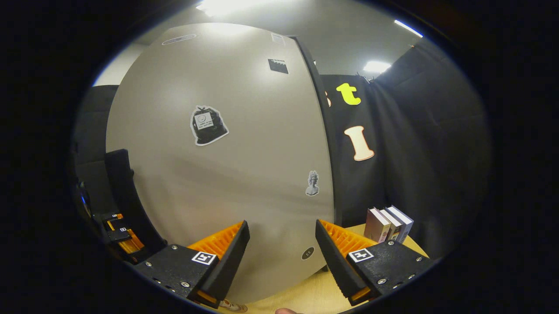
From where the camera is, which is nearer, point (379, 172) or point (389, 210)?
point (389, 210)

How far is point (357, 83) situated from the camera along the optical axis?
1021 millimetres

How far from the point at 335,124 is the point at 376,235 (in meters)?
0.88

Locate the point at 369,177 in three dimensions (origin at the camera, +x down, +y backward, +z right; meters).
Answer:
(0.129, -0.782, 0.596)

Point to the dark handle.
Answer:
(126, 196)

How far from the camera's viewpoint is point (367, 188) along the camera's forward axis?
768 mm

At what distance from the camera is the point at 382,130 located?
2.678 ft

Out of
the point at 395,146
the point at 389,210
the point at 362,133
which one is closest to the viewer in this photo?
the point at 389,210

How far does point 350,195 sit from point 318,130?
71.4cm

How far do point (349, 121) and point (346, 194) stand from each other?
62.4 centimetres

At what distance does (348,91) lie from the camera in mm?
1024

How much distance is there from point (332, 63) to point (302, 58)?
1483 millimetres

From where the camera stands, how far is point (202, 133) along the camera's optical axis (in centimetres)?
12.4

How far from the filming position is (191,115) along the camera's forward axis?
115 millimetres

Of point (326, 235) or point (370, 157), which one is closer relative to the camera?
point (326, 235)

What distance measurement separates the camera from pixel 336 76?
1101mm

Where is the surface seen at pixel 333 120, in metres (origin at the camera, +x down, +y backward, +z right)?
(-0.348, -0.966, 0.413)

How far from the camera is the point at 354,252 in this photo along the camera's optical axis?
62 millimetres
